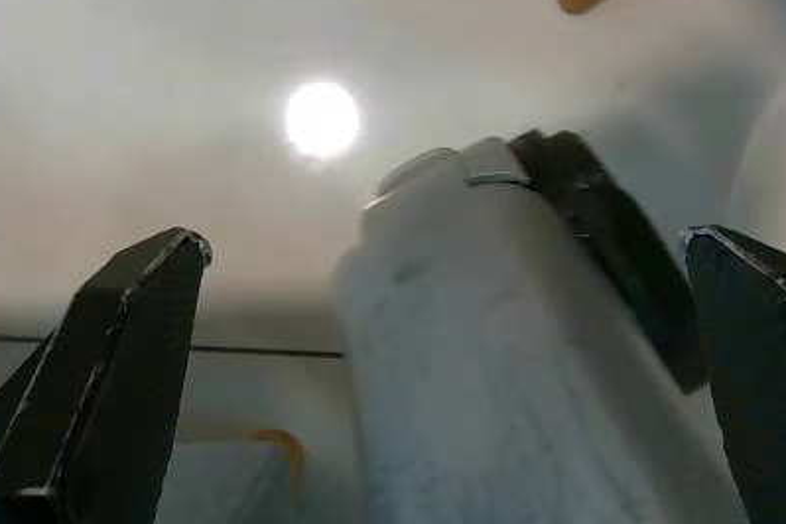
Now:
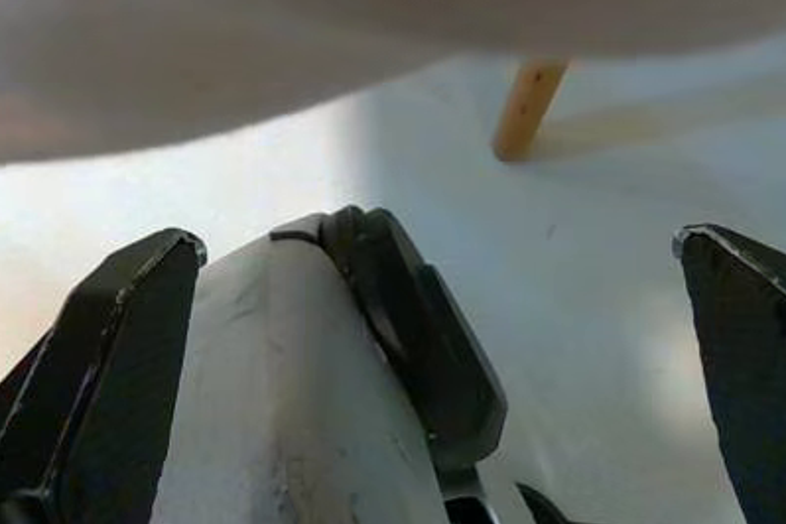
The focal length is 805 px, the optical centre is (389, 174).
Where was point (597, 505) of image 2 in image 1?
hidden
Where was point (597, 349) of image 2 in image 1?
hidden
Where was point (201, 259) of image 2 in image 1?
on the gripper
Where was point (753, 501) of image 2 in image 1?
on the gripper
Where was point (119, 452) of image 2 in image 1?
on the gripper
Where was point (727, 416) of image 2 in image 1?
on the gripper
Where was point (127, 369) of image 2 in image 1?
on the gripper
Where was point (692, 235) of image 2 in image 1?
on the gripper
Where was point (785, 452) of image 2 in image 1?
on the gripper
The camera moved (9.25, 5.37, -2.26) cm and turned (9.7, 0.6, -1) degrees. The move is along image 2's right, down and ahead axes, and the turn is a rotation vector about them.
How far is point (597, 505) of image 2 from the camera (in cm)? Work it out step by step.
Same point in image 1: hidden, so can't triangulate
Estimated depth ≈ 53.0 cm
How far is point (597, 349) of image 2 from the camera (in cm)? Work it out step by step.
Same point in image 1: hidden, so can't triangulate
Estimated depth ≈ 53.1 cm
